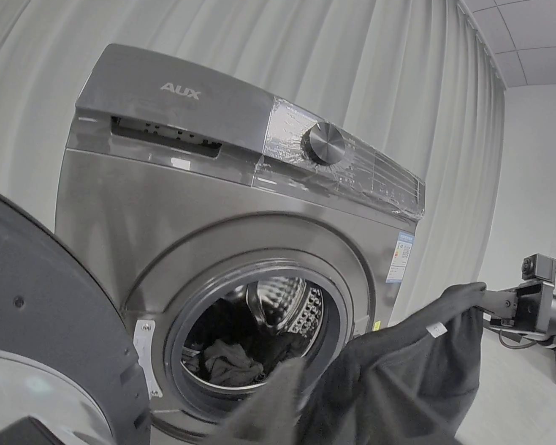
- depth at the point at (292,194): 29.5 centimeters
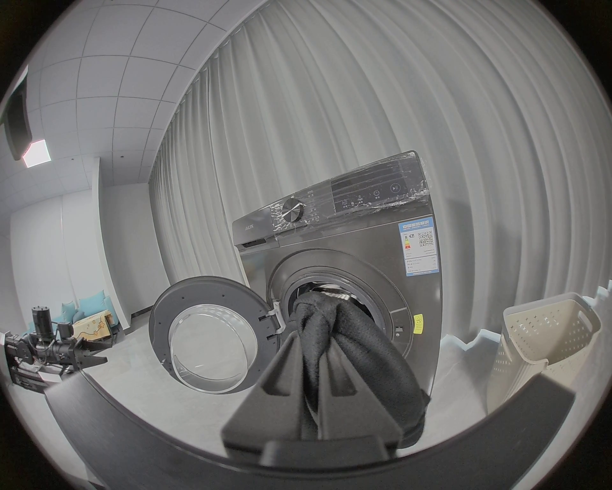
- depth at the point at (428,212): 26.6 centimeters
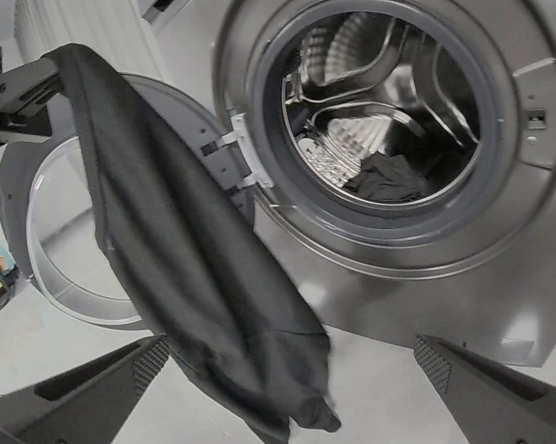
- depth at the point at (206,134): 38.0 centimeters
